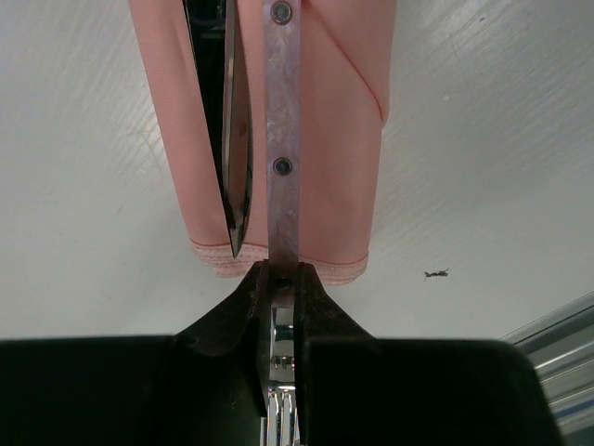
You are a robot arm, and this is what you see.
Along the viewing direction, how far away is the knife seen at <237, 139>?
The knife seen at <237, 139> appears at a camera distance of 12.9 cm.

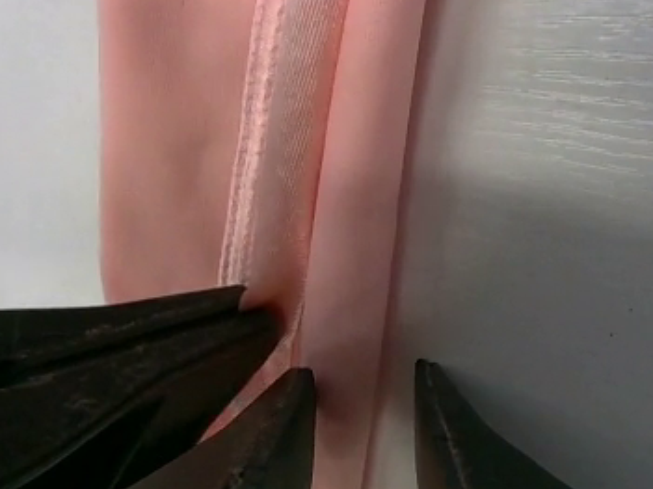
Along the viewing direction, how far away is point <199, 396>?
Point <199, 396> appears at a camera distance of 15.2 cm.

